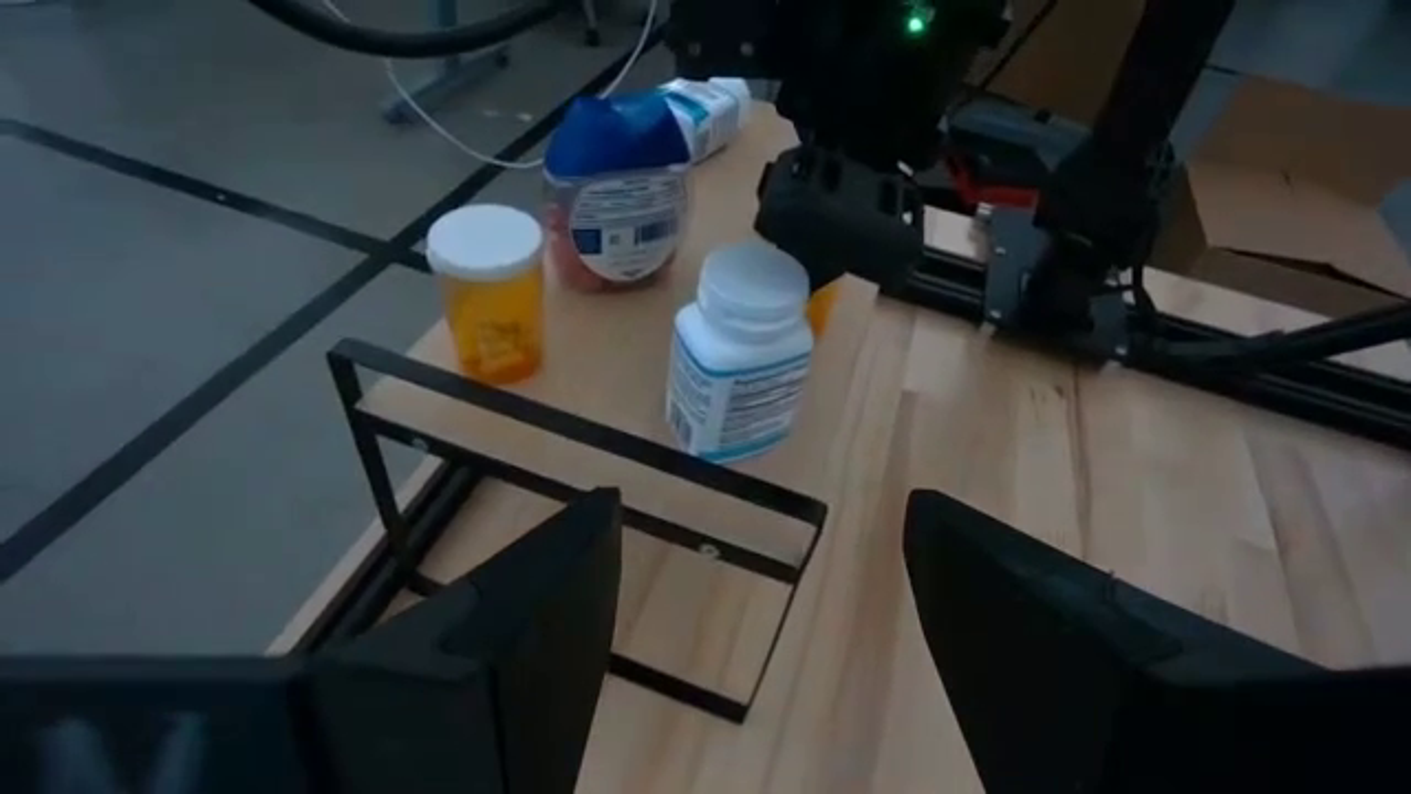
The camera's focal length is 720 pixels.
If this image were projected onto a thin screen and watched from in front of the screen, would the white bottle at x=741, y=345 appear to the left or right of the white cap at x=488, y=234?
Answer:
right
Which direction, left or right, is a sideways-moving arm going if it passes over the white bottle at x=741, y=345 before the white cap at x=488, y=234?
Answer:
left
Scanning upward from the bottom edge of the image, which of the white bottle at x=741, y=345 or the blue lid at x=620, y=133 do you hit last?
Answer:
the blue lid
